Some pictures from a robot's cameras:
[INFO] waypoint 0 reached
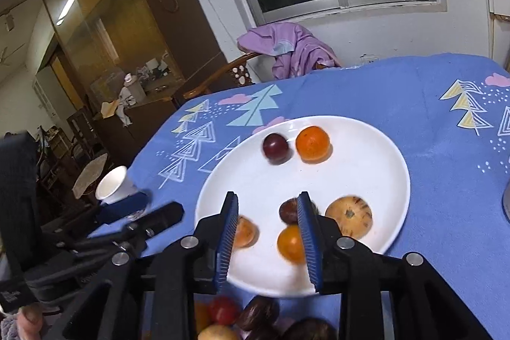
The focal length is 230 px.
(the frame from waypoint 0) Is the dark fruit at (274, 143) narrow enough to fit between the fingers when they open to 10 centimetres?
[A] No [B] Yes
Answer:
B
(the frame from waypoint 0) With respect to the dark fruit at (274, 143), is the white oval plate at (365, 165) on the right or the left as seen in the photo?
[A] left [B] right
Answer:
B
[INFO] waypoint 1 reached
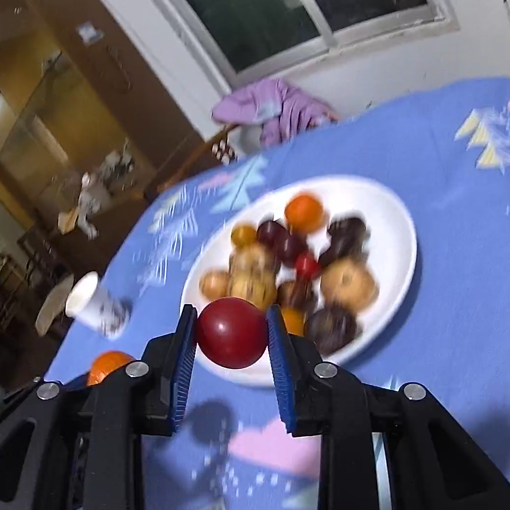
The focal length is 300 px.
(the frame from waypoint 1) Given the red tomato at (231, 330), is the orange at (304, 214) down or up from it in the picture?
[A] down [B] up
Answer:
B
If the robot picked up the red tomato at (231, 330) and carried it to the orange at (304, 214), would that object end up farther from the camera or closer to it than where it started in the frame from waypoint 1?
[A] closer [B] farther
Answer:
B
